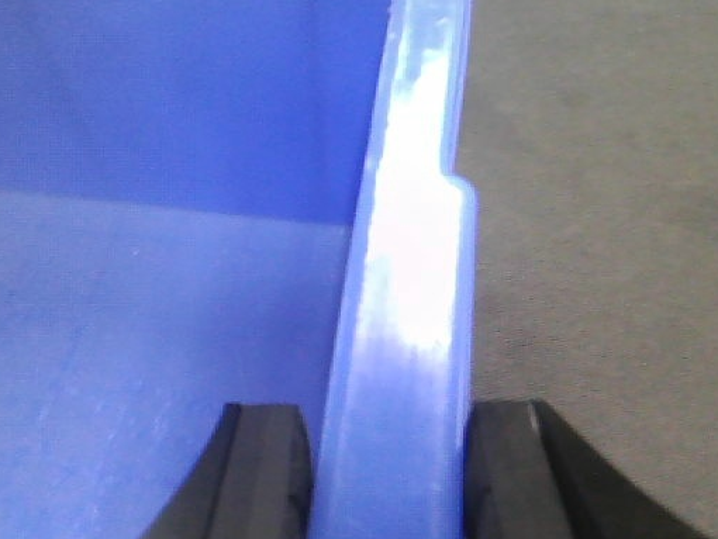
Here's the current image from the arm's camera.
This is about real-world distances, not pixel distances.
[request] Measure point (154,208) to point (328,216), straight line.
[reply] Approx. 86 mm
[request] Find how much deeper point (154,208) is than point (96,109) in this image.
[reply] Approx. 50 mm
[request] Report the depth value at point (361,152).
[reply] Approx. 295 mm
[request] At what distance from the camera does point (42,383) appear?
[reply] Approx. 301 mm
[request] whether point (335,465) is farther from the viewer than point (278,14)
(yes/no)
[reply] No
[request] Tell me if point (328,216) is beyond 200 mm from the camera. (yes/no)
[reply] Yes
